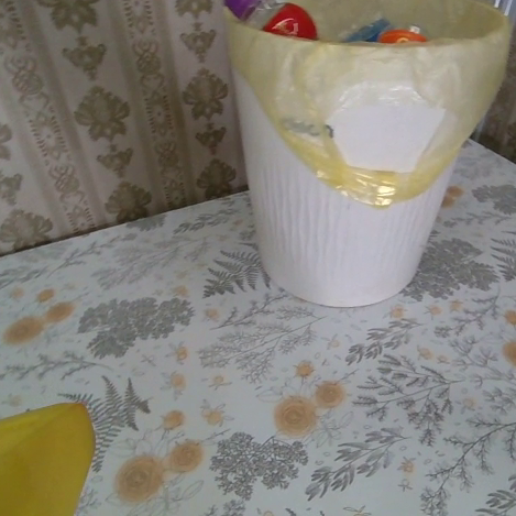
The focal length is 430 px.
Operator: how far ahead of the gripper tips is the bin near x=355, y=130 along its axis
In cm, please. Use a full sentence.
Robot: The along-axis distance from the fingertips to the bin near x=355, y=130 works out to 28.2 cm.
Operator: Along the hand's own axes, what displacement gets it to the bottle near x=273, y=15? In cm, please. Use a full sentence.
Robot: The fingertips will meet the bottle near x=273, y=15 after a gripper-frame move of 2.2 cm left, 10.2 cm up and 32.4 cm forward.
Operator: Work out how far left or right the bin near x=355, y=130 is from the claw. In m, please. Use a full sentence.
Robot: In the left-right direction, the bin near x=355, y=130 is displaced from the claw by 0.043 m right.
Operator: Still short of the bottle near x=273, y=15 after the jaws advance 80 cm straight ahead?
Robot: No
